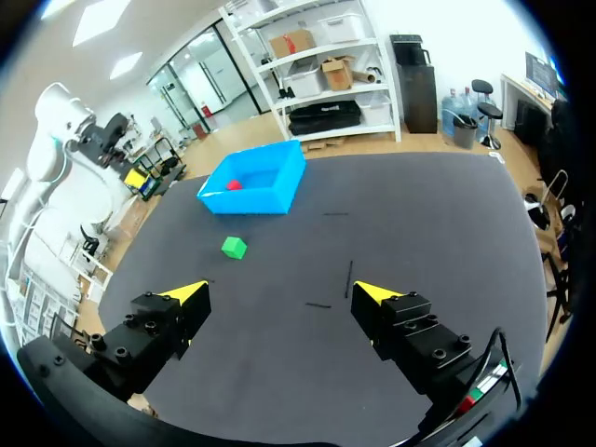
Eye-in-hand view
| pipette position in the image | not in this picture |
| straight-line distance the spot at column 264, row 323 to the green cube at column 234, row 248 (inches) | 5.8 |
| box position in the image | column 265, row 198 |
